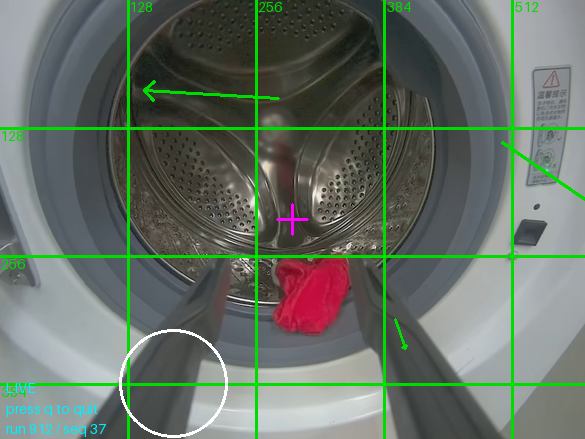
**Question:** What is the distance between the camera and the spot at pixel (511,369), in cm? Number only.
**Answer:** 28.8

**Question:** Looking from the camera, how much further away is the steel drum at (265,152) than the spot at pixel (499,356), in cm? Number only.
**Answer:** 28.2

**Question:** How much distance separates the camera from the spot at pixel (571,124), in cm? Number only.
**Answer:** 19.1

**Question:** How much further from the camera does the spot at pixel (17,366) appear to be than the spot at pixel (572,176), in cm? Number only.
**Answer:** 4.3

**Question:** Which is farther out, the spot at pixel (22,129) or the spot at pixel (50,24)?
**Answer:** spot at pixel (22,129)

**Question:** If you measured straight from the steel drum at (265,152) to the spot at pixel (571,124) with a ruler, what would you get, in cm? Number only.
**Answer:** 44.1

